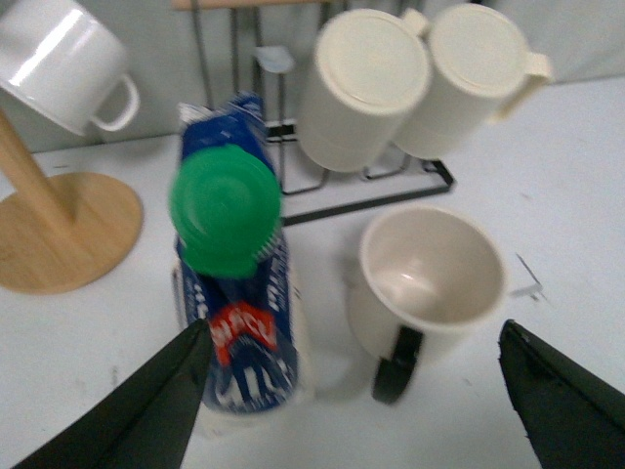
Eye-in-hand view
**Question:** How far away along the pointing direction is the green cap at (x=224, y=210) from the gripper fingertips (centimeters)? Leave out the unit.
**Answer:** 1.4

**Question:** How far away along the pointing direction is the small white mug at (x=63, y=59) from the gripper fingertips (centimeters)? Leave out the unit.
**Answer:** 17.5

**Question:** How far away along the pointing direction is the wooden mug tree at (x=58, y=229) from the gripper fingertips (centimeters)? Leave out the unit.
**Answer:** 19.7

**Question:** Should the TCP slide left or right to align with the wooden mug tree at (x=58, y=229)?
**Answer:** left

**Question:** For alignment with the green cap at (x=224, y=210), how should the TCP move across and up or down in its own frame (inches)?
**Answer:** left by 1.3, then up by 1.0

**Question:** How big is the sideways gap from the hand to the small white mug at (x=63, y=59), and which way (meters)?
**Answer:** left by 0.156

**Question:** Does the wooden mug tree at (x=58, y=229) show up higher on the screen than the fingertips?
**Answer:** yes

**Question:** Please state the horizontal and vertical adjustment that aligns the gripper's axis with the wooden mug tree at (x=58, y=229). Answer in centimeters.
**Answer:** left by 21.3, then down by 7.8

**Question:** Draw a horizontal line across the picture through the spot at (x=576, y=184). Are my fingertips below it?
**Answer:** yes

